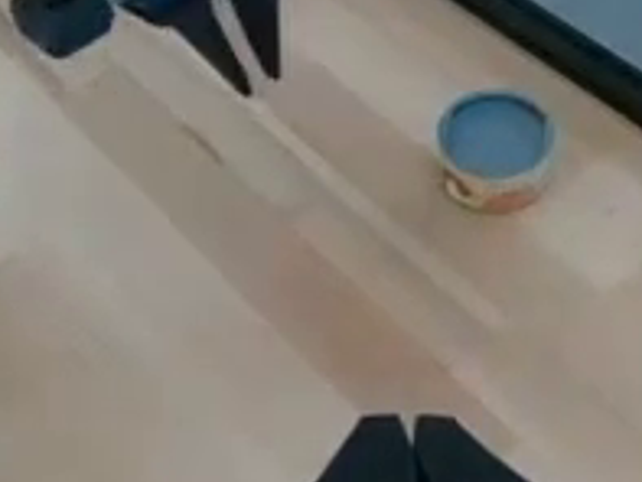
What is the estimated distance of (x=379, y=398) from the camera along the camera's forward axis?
53.9 cm

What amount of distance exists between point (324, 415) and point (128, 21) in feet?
1.088

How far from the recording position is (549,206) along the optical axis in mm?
597

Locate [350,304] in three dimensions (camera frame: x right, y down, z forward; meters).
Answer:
(0.016, 0.035, 0.574)

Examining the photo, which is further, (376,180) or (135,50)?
(135,50)

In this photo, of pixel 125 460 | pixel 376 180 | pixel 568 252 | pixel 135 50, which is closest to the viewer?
pixel 125 460

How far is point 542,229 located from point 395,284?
88 mm

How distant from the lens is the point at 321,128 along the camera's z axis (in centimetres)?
65.0

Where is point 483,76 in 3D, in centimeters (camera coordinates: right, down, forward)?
(10.1, -10.1, 66.0)

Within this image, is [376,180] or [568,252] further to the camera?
[376,180]

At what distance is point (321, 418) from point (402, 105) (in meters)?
0.215

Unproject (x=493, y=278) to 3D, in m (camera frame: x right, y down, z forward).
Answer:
(0.093, 0.021, 0.574)

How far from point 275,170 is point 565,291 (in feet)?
0.610

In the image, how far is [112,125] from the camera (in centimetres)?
67.1

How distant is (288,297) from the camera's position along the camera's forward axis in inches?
22.88

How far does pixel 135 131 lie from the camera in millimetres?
665

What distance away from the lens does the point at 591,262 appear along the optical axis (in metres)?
0.574

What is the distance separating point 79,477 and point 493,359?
0.721 feet

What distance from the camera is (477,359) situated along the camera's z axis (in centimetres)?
54.7

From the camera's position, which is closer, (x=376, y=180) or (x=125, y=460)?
(x=125, y=460)

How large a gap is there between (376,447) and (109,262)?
0.532 m

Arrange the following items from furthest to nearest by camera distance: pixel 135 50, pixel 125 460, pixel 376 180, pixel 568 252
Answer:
1. pixel 135 50
2. pixel 376 180
3. pixel 568 252
4. pixel 125 460

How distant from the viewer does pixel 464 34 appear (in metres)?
0.683
